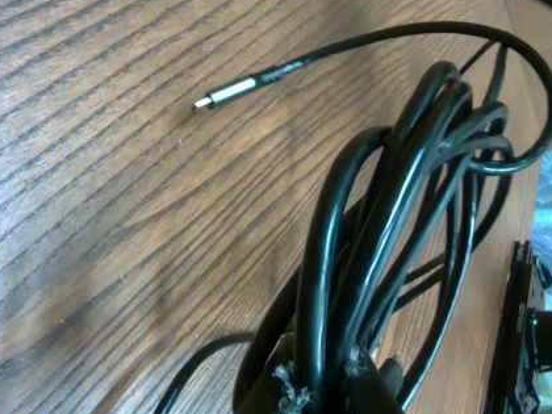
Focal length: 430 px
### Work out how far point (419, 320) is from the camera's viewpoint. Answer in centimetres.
33 cm

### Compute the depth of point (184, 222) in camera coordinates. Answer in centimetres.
19 cm

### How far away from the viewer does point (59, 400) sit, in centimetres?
15 cm

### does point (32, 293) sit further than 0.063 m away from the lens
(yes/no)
yes

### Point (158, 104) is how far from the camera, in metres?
0.19 m

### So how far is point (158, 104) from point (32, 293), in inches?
3 in

